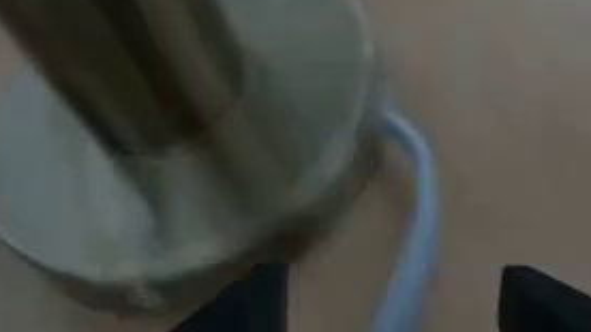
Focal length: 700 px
[request] 8.1 inches — is point 495,313 closer than that to the camera?
[reply] Yes
[request] i need the depth for point 562,99
I need it in inches. Digits only.
[reply] 6.4
[request] What is the depth value of point 470,112? I need it in inches. Digits only.
[reply] 6.5
[request] Judging from the image, how far is point 529,99 from point 493,136? I need it in inches. Digits only.
[reply] 0.6
[request] Where along the depth axis is point 452,240, counting from the camera? I need it in inches. Digits only.
[reply] 5.7
[request] Report the point-to-point distance between point 562,99 and point 495,313. I need it in inches. Digits only.
[reply] 2.3
[request] How far away does point 118,262 sit from the point where this was shot? I need it in inches. Digits only.
[reply] 5.9
[request] Depth estimate for point 529,99, please. I need it in inches. Digits only.
[reply] 6.5
